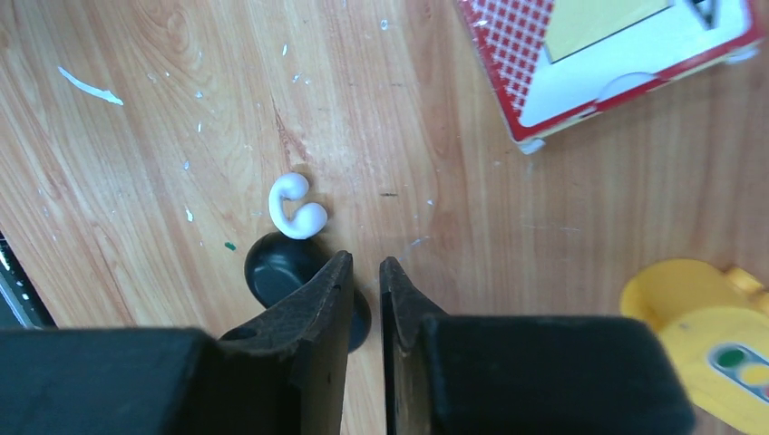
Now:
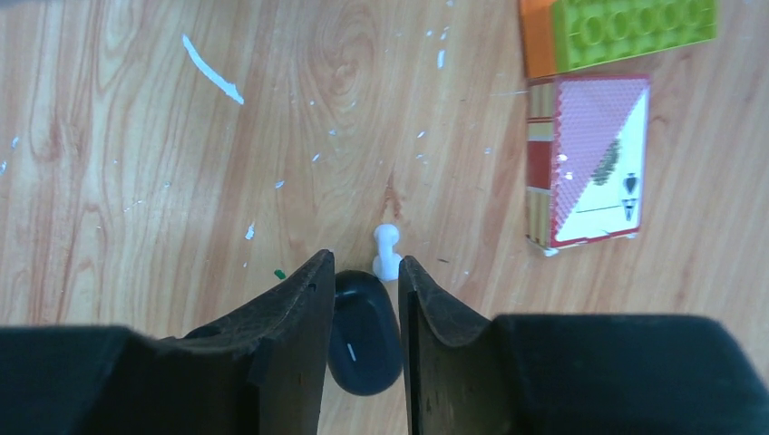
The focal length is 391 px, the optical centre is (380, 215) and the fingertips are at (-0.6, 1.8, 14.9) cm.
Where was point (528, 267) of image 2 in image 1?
[535, 171]
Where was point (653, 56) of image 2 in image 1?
out of view
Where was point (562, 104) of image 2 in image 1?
out of view
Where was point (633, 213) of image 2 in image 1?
[719, 7]
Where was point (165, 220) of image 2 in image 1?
[134, 221]
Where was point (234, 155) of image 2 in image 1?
[142, 152]
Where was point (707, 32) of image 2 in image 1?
out of view
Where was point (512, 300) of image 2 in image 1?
[526, 225]
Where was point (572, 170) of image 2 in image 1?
out of view
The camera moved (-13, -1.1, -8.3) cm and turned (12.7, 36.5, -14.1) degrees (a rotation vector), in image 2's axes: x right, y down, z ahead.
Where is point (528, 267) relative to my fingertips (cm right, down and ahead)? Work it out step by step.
Match in image 1: (535, 171)
Lens distortion: small
Corrected for the turn = (535, 171) rotated by (-12.7, -36.5, 14.1) degrees = (273, 267)
Disparity in x = 273 - 528 = -255 px
Pixels from centre = 273 - 380 = -107 px
Depth = (focal length * move right - pixels from centre * move ahead) / disparity = (391 * (-13) - (-107) * (-8.3)) / (-255) = (-5083 - 888.1) / (-255) = -5971.1 / (-255) = 23.4 cm
Right of the camera = (x - centre x) * depth / focal length = (528 - 380) * 23.4 / 391 = 8.9 cm
Down from the camera = (y - centre y) * depth / focal length = (267 - 215) * 23.4 / 391 = 3.1 cm
From the fingertips = (right, down, depth) - fingertips = (8.9, 3.1, 23.4) - (-0.6, 1.8, 14.9) = (9.5, 1.3, 8.5) cm
Is that point where the fingertips would close? no
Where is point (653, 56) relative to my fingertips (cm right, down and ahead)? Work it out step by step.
Match in image 1: out of view, so can't triangulate
Estimated depth ≈ 23.3 cm
Right of the camera ≈ 16.5 cm
Down from the camera ≈ -9.6 cm
From the fingertips = (right, down, depth) - fingertips = (16.5, -9.6, 23.3) - (-0.6, 1.8, 14.9) = (17.1, -11.4, 8.4) cm
Is that point where the fingertips would close? no
